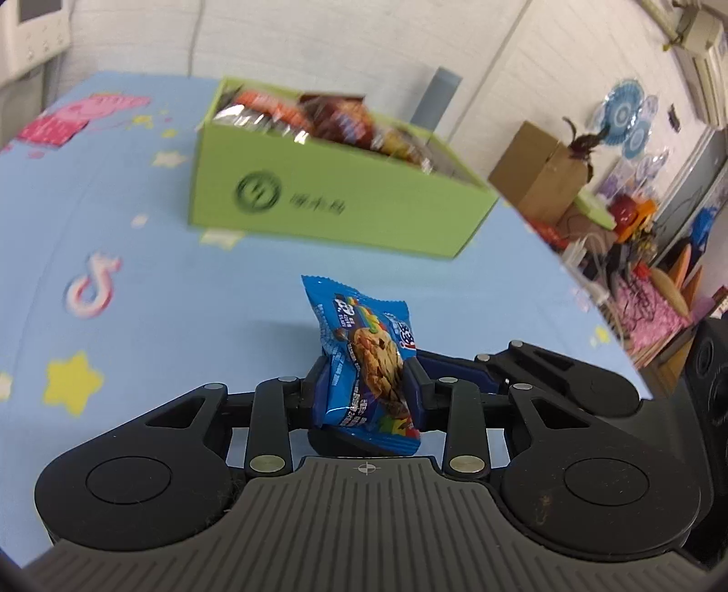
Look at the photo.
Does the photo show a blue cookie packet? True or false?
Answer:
True
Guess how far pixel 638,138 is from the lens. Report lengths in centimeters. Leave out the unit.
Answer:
106.1
